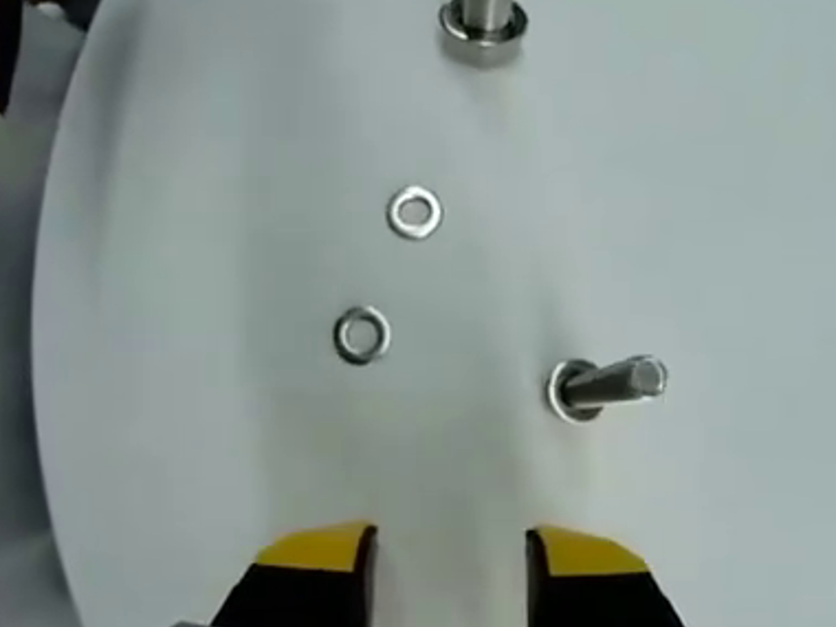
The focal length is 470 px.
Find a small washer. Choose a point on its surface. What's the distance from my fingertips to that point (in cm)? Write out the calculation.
Where the fingertips would meet: pixel (445, 540), depth ≈ 12.5 cm
Small washer: pixel (364, 315), depth ≈ 15.3 cm
Forward = object depth − fingertip depth = 15.3 − 12.5 = 2.8 cm
Right of the fingertips ≈ -2.6 cm
Down from the fingertips ≈ -6.6 cm
Straight-line distance = √(forward² + right² + down²) = √(2.8² + (-2.6)² + (-6.6)²) = 7.6 cm
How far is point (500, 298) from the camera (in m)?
0.15
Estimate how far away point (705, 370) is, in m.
0.15
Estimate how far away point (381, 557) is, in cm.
13.7
